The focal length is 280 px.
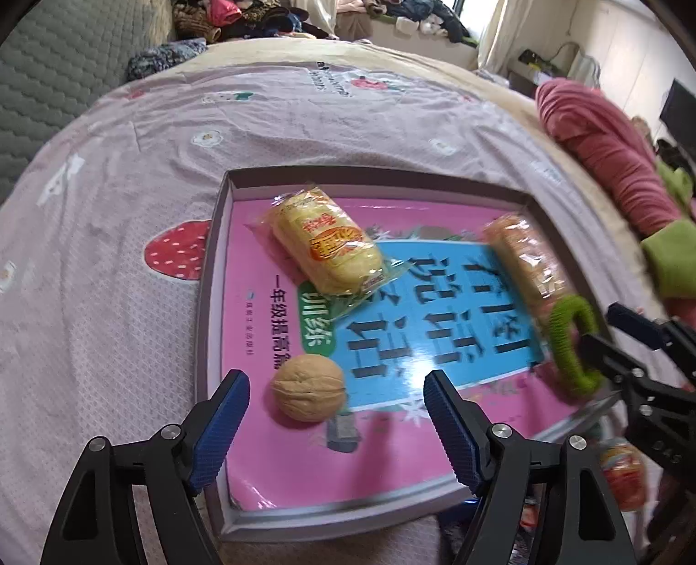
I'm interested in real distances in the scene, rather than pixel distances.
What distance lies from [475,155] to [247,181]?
287 millimetres

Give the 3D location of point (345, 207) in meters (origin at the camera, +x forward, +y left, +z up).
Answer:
(0.225, 0.002, 0.061)

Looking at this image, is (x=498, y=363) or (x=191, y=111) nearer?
(x=498, y=363)

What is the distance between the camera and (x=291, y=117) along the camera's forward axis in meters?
0.30

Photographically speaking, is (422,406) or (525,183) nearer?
(422,406)

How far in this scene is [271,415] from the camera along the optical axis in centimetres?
13.1

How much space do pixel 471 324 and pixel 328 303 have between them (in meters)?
0.10

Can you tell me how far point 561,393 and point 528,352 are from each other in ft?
0.15

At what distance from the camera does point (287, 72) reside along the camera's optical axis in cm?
43.6

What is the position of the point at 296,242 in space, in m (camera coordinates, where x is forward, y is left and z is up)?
(0.172, 0.031, 0.025)

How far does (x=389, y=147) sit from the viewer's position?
28.7cm

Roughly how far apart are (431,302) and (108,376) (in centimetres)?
21.7

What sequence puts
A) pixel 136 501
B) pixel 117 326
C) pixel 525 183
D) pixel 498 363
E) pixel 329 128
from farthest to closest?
pixel 525 183, pixel 329 128, pixel 498 363, pixel 117 326, pixel 136 501

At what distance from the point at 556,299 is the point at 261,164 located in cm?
28.3

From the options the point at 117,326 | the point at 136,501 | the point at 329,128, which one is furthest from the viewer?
the point at 329,128

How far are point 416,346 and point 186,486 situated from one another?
0.14 m

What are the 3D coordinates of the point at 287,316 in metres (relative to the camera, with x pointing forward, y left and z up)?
(0.166, 0.036, -0.020)

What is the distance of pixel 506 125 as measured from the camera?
476mm

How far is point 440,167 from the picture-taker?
28.5 cm

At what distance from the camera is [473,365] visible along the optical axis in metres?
0.17

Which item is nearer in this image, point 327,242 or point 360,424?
point 360,424

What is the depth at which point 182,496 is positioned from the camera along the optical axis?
43 mm

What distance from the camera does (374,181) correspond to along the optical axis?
0.745 ft
